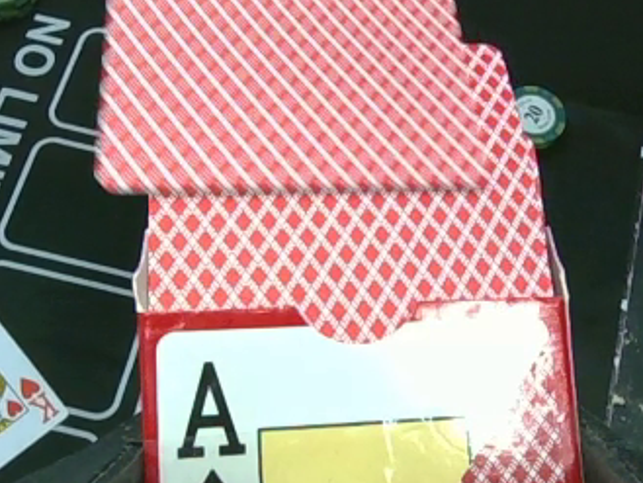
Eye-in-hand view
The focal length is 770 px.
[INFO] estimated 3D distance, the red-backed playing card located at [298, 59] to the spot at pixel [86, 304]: 318 mm
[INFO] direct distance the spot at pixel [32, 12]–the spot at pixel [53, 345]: 213 mm
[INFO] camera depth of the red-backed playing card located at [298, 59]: 136 mm
